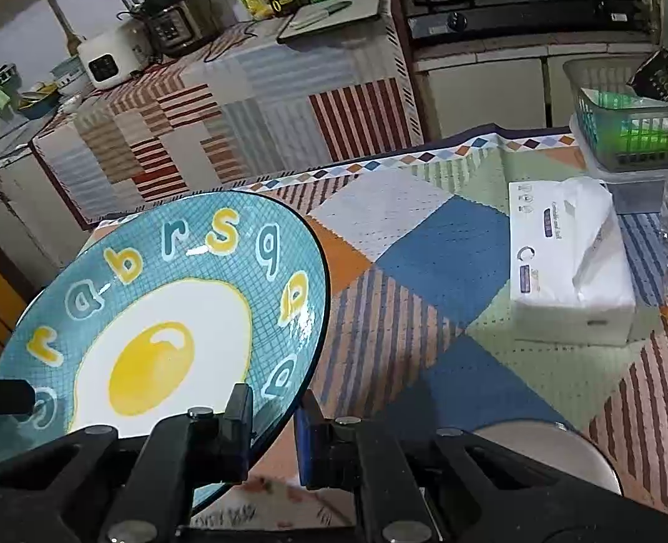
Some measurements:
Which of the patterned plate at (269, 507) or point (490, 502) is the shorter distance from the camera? Looks like point (490, 502).
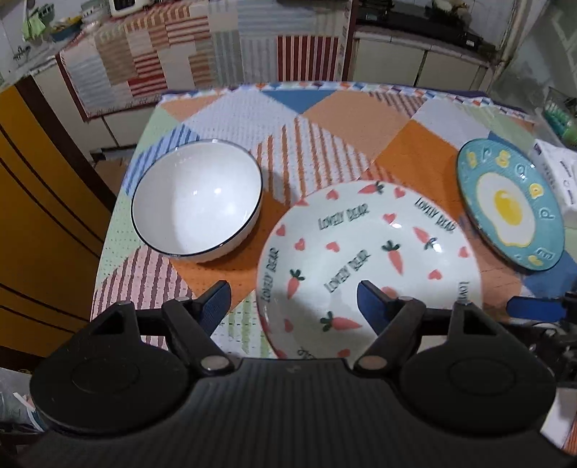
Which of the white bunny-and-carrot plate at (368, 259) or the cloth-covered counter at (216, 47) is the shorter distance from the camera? Looks like the white bunny-and-carrot plate.
